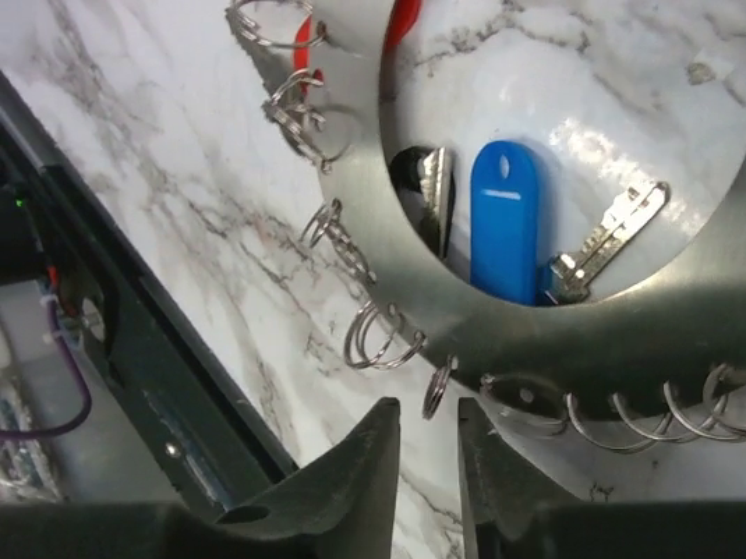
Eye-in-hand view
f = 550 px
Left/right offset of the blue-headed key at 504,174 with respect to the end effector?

Right 2 cm

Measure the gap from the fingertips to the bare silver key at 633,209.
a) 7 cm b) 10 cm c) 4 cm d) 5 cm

a

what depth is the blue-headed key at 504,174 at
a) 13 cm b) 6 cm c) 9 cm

a

